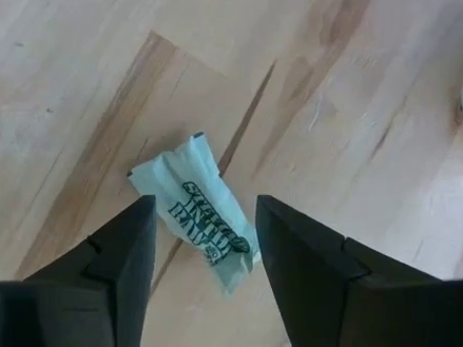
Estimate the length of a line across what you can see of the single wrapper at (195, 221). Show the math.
Physical size ≈ 2.5 cm
Edge pixels: (173, 234), (236, 200)
Apparent size = √((236 - 173)² + (234 - 200)²) = 72 px
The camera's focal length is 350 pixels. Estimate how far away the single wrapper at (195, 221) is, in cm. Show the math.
Depth = focal length · physical size / apparent size = 350 · 2.5 / 72 = 12.2 cm
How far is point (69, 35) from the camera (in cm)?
11.1
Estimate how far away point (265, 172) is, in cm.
12.8
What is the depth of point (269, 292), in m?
0.132
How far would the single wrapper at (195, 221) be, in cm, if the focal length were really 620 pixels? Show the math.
Depth = focal length · physical size / apparent size = 620 · 2.5 / 72 = 21.5 cm
